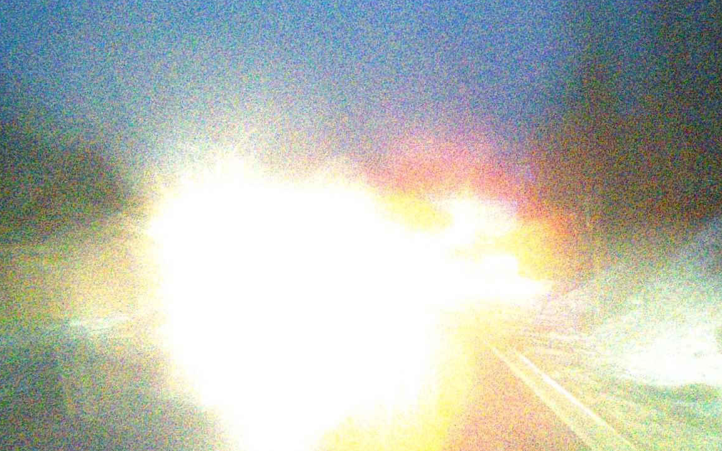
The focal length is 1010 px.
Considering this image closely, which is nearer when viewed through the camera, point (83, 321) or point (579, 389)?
point (579, 389)

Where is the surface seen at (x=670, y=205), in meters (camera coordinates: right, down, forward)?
(7.17, -0.44, 23.15)

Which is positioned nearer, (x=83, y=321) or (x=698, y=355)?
(x=698, y=355)

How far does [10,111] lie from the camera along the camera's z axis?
2070 inches

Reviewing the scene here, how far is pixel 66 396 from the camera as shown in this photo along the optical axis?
892 inches

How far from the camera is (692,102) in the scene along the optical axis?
22645 millimetres

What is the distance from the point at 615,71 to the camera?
26.9 metres

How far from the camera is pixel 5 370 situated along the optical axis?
16.0 m

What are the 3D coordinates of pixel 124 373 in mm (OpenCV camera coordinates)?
(-5994, 3591, 26173)

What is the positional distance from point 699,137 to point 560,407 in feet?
45.3

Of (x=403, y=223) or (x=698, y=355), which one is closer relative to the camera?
(x=698, y=355)

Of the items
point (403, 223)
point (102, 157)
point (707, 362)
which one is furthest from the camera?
point (102, 157)

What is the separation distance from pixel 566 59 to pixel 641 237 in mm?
31183

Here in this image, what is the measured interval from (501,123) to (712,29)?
39.2 feet

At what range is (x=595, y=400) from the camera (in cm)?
1033

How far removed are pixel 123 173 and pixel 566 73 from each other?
87.0ft

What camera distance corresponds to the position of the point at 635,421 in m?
8.98

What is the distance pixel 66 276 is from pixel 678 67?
14.8 metres

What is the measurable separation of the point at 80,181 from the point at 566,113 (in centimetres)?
2734

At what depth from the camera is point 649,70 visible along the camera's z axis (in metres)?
26.5

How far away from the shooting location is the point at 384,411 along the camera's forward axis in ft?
34.2

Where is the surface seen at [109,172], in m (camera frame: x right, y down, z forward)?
(-11.08, -2.22, 45.96)

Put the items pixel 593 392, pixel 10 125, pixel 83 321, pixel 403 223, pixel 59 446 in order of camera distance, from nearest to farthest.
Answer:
pixel 59 446, pixel 593 392, pixel 83 321, pixel 403 223, pixel 10 125
